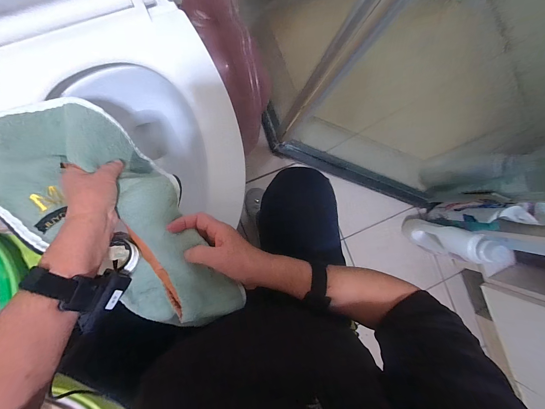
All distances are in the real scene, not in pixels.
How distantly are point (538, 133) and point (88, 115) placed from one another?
4.024 ft

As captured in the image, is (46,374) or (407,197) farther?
(407,197)

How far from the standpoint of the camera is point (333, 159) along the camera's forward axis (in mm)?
790

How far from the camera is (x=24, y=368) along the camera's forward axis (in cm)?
21.9

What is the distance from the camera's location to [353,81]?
0.999 metres

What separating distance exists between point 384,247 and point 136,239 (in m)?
0.803

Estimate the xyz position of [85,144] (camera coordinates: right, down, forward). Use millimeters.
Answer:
(-246, -79, 339)

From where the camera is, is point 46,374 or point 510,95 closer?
point 46,374

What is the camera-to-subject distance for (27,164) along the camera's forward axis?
0.354m

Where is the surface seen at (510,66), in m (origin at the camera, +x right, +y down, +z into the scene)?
(0.836, -0.486, 0.904)

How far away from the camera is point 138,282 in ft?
1.221

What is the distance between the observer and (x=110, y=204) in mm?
320

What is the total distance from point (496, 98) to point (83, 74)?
1283mm

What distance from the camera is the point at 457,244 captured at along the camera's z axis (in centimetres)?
70.9

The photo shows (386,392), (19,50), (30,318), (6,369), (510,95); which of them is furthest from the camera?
(510,95)

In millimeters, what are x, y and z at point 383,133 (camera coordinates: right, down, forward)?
(439, -278, 1012)

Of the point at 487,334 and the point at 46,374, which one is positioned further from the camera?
the point at 487,334

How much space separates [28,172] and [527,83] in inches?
52.63

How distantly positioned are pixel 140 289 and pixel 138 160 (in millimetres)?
208

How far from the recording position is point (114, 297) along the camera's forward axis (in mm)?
321

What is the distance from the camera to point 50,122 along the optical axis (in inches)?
14.62

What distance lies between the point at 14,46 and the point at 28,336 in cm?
38.4

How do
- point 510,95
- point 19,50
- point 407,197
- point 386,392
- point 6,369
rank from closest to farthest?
point 6,369
point 386,392
point 19,50
point 407,197
point 510,95
